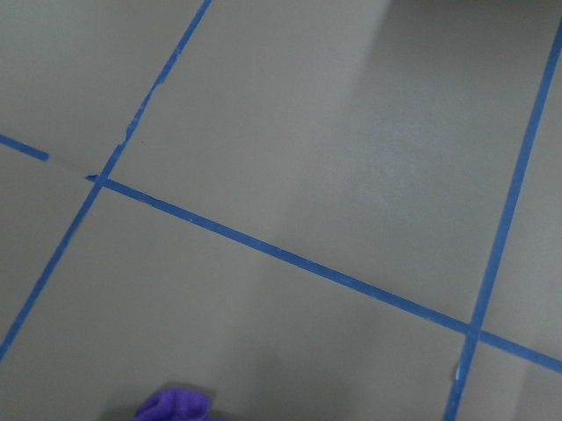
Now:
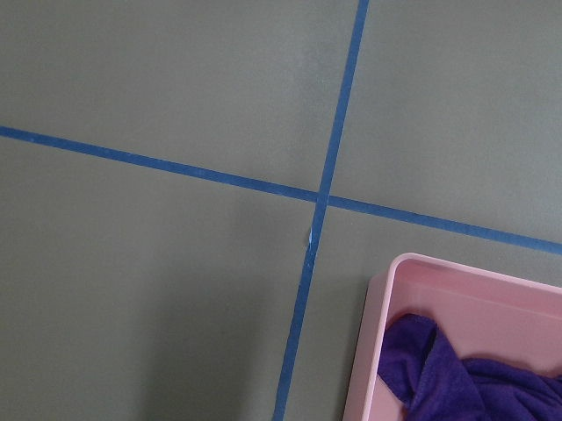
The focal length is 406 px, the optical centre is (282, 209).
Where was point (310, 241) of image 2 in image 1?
[456, 377]
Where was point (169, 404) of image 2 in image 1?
out of view
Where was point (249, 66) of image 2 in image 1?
[407, 179]
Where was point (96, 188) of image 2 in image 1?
[242, 278]
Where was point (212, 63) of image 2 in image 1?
[370, 171]
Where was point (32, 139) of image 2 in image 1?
[189, 220]
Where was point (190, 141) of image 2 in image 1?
[340, 247]
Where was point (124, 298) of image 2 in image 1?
[255, 400]
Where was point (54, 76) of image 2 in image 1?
[218, 162]
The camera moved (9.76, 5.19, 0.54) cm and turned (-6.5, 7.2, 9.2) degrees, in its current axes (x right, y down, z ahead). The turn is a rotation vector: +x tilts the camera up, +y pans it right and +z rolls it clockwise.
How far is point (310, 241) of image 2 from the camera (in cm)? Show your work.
Match in image 1: (456, 377)
Lens distortion: small
Without the rotation = (456, 377) rotated by (6.5, -7.2, -9.2) degrees = (412, 296)
Parallax in x = 412 - 310 = 102 px
Pixels from centre = 412 - 282 = 130 px
Depth = (focal length * move right - pixels from centre * move ahead) / parallax = (406 * 9.76 - 130 * 0.54) / 102 = (3962.56 - 70.2) / 102 = 3892.36 / 102 = 38.2 cm
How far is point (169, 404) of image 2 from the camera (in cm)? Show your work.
Match in image 1: out of view, so can't triangulate
Depth ~ 34.9 cm
